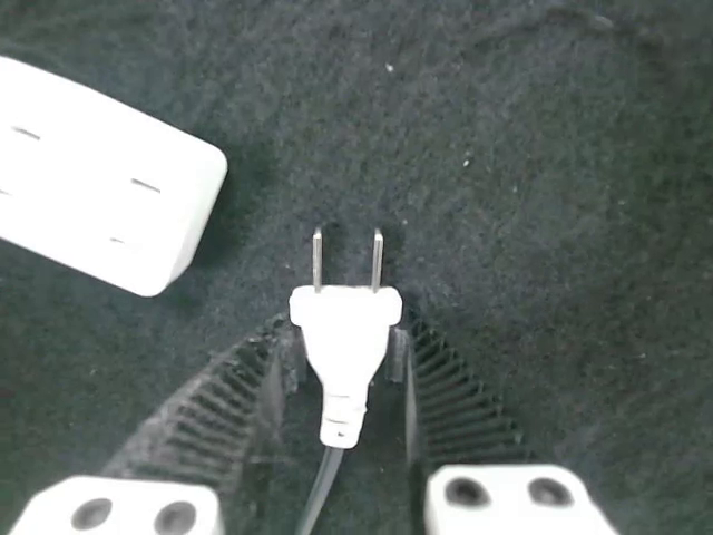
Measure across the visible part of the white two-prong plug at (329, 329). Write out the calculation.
Real size ≈ 2.3 cm
Edges: (290, 316), (385, 349)
Apparent size = sqrt((385 - 290)^2 + (349 - 316)^2) = 101 px
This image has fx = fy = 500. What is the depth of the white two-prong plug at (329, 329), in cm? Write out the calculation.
Distance = focal length * real size / apparent size = 500 * 2.3 / 101 = 11.4 cm
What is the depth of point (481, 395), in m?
0.097
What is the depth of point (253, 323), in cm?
12.0
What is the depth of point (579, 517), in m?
0.072
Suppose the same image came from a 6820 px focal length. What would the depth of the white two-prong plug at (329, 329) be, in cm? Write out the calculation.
Distance = focal length * real size / apparent size = 6820 * 2.3 / 101 = 155.3 cm
